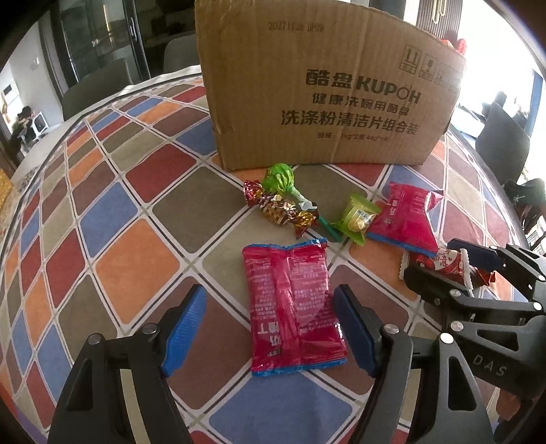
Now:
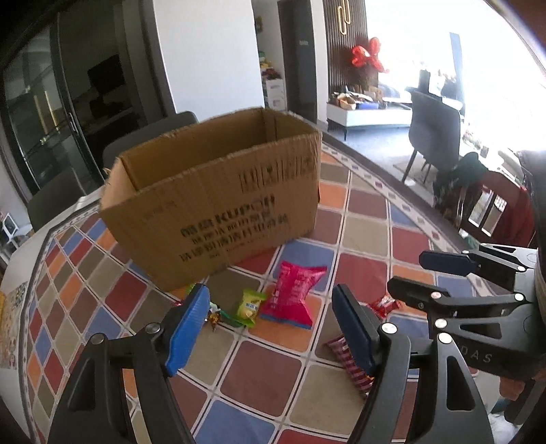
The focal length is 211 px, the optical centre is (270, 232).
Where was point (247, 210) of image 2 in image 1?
[391, 92]
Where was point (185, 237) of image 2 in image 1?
[308, 84]
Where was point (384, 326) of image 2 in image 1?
on the gripper
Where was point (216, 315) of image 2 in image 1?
[308, 215]
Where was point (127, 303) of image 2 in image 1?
[158, 181]
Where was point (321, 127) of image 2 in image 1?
hidden
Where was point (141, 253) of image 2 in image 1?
[229, 84]
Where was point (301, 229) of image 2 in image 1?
[417, 154]
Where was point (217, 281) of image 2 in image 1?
[310, 176]
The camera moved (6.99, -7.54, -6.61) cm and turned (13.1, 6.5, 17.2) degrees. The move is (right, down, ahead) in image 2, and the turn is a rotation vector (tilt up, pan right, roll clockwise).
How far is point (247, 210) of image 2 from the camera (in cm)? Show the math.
Match in image 1: (391, 92)
Lens distortion: too large to triangulate
Depth ≈ 21.2 cm
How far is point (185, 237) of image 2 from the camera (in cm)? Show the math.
Match in image 1: (308, 84)
Lens distortion: too large to triangulate
Depth ≈ 19.9 cm
